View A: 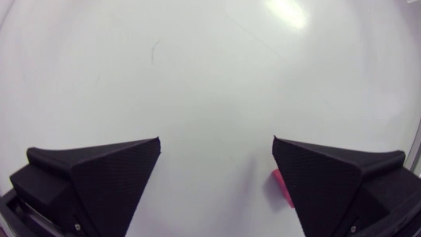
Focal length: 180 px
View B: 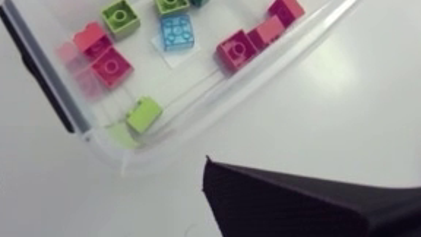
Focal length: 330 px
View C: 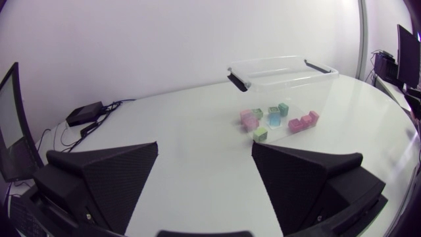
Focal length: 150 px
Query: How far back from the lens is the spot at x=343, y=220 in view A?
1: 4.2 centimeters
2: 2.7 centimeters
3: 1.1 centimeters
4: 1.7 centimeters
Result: 1
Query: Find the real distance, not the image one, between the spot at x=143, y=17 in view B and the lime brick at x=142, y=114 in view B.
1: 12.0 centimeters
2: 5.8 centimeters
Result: 1
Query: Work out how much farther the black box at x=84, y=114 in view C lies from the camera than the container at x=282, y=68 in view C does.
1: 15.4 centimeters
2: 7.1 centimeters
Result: 1
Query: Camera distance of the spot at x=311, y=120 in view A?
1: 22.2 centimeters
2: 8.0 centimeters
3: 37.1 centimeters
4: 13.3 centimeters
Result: 4
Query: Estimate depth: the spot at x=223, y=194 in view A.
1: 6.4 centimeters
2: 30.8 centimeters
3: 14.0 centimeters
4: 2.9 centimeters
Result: 3
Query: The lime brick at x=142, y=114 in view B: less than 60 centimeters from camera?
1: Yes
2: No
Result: 1
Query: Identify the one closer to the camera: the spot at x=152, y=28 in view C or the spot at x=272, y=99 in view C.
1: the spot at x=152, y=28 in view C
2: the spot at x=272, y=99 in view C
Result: 2
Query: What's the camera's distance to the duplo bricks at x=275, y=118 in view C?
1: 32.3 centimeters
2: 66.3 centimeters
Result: 1
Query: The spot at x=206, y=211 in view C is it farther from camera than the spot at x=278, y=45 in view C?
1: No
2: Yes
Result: 1
